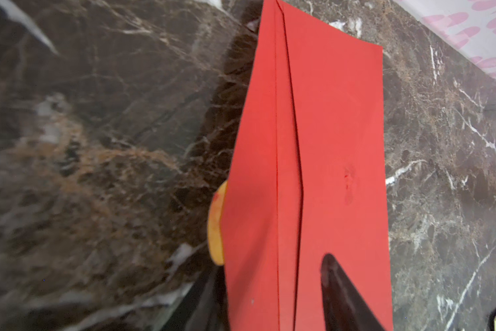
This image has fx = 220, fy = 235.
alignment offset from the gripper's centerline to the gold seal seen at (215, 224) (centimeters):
2.6 left, then 1.2 up
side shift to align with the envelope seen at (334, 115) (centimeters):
4.0 right
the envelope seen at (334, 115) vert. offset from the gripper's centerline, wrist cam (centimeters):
3.5 up
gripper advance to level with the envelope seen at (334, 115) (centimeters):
7.6
